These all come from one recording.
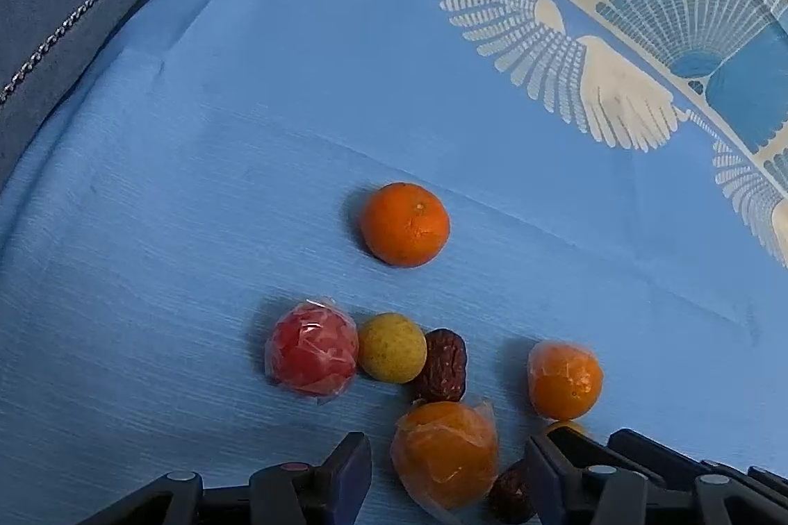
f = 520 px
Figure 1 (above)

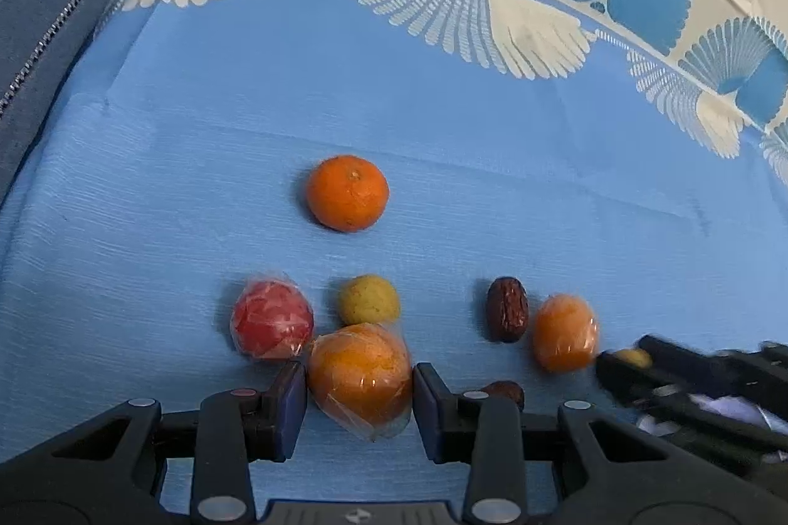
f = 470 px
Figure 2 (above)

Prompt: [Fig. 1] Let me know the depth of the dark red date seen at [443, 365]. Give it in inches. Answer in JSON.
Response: {"answer_in": 7.9}

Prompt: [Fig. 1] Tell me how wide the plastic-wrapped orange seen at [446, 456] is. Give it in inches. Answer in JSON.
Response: {"answer_in": 1.5}

